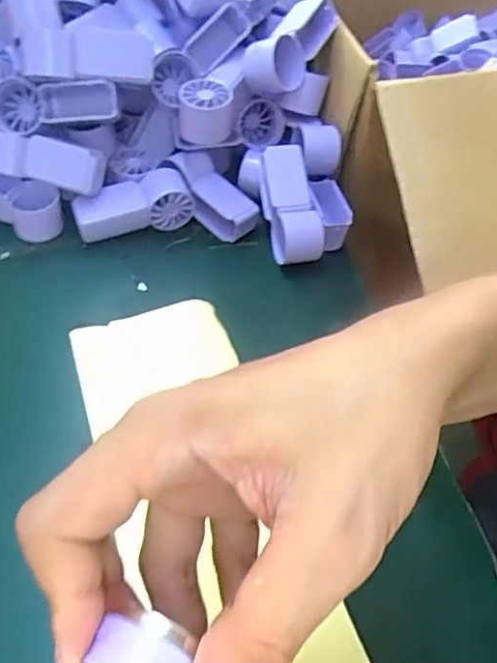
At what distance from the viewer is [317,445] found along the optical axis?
15.9 centimetres

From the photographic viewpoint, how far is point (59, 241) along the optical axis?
0.461m

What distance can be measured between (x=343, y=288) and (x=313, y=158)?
11.1 cm

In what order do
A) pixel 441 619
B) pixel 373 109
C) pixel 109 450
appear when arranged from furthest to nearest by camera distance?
1. pixel 373 109
2. pixel 441 619
3. pixel 109 450

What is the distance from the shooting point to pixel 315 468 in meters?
0.157

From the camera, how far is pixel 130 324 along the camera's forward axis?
41.0 cm

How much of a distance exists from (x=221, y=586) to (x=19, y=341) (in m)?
0.259

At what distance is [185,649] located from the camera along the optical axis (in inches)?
6.13

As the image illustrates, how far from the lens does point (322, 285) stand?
1.531ft

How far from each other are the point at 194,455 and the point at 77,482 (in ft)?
0.106

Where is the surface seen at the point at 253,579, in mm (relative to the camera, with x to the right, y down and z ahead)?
(1, 65, 152)

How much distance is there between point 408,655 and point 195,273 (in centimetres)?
29.0

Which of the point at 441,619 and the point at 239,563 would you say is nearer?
the point at 239,563

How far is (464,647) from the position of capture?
1.002 feet

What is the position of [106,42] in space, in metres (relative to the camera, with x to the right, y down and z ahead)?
(-0.106, -0.217, 0.440)

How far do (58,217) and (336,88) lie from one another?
25.0 cm

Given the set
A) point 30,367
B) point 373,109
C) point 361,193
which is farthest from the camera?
point 361,193

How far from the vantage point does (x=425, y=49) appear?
79.0 cm

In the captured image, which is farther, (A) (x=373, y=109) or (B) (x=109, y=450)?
(A) (x=373, y=109)

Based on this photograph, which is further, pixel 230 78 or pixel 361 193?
pixel 361 193

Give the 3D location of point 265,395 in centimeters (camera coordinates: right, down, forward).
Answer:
(0.5, 1.9, 16.8)

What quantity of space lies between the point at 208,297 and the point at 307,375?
27.5cm

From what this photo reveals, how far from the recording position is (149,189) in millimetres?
461
